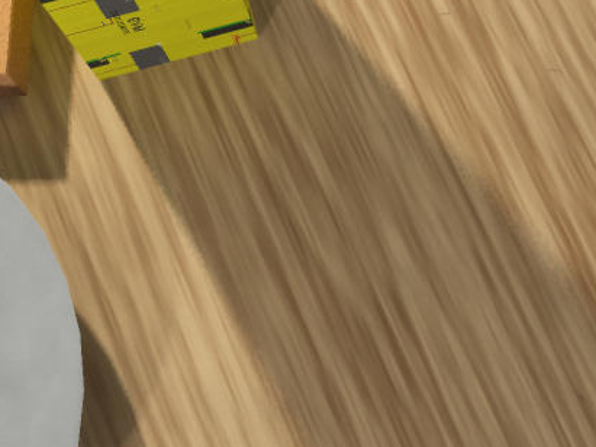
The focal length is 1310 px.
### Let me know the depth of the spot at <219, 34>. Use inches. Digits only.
22.2

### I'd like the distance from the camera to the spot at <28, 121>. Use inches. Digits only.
22.8

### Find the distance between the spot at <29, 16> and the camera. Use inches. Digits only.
23.1

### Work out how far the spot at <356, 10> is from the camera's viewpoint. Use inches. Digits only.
22.6

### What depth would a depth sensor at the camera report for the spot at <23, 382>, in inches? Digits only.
21.0

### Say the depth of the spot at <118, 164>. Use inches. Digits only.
22.4

